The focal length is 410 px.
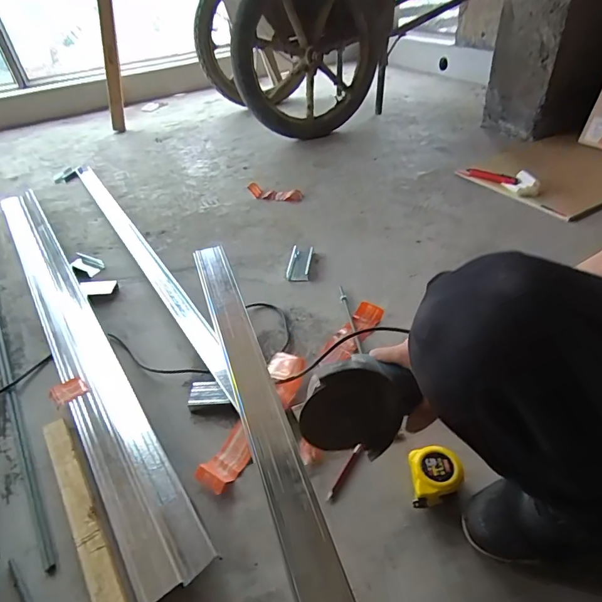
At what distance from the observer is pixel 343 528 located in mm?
532

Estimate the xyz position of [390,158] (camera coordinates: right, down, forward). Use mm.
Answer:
(304, -482, 1391)

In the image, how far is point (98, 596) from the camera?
0.48 m

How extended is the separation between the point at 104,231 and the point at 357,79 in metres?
1.09

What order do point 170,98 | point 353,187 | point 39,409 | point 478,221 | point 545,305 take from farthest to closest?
point 170,98 → point 353,187 → point 478,221 → point 39,409 → point 545,305

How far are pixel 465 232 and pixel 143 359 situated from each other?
794mm

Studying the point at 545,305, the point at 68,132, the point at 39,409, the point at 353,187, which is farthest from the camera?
the point at 68,132

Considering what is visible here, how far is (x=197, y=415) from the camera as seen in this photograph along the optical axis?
2.250 ft

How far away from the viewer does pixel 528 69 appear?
1.32 meters

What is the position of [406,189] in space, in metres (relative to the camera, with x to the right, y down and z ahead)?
(0.318, -0.335, 1.241)

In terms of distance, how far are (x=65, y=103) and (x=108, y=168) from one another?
95.0cm

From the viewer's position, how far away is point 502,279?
240mm

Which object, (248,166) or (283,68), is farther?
(283,68)

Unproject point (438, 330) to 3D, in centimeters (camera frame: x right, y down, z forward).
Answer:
(8.7, 1.9, 26.0)

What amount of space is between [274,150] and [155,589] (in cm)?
138.2

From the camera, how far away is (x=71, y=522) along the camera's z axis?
1.801 feet

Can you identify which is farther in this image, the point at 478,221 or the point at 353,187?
the point at 353,187

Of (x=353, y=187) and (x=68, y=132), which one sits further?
(x=68, y=132)

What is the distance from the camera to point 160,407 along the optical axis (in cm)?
69.4

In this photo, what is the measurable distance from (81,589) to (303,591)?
27.6 centimetres

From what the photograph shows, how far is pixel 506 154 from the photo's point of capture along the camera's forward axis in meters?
1.37

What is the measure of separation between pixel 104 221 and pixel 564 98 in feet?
4.84

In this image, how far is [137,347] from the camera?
815 millimetres
